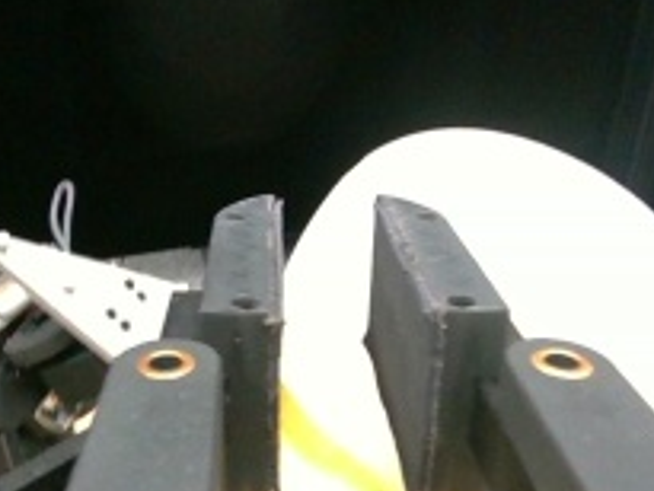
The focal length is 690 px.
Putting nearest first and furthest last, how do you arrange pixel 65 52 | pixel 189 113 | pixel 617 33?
pixel 65 52 → pixel 189 113 → pixel 617 33

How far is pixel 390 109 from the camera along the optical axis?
1425 millimetres

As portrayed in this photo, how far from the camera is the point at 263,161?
138.6cm

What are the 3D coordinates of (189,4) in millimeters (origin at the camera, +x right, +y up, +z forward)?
(-242, 424, 1183)

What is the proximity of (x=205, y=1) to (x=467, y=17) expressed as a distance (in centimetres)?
52.8

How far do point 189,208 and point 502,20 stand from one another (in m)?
0.737

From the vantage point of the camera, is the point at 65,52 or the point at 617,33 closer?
the point at 65,52

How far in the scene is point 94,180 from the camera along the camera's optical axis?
1278 mm

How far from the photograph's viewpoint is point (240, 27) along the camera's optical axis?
123.5 centimetres

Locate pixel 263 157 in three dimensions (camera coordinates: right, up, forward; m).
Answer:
(-0.130, 0.177, 1.384)

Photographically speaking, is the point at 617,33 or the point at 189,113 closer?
the point at 189,113

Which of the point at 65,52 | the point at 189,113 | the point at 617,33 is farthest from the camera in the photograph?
the point at 617,33

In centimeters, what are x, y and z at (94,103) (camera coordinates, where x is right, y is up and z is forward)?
(-42.0, 25.6, 120.6)

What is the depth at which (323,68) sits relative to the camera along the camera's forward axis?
4.373ft

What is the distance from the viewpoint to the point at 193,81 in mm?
1254

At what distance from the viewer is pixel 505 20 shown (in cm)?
141.2

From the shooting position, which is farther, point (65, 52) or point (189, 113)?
point (189, 113)

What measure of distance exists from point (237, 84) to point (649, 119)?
2.674ft

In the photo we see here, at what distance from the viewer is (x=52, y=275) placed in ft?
0.815

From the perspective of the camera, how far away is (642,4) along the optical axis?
1373mm

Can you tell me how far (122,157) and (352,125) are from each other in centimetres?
46.5

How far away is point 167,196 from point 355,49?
0.468 m

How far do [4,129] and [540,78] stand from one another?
107.9cm
